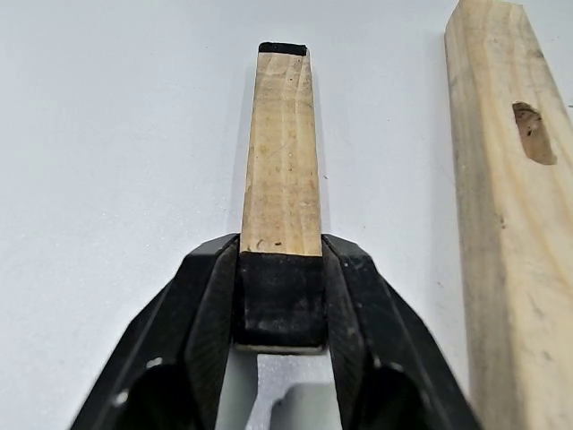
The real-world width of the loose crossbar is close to 2.8cm.
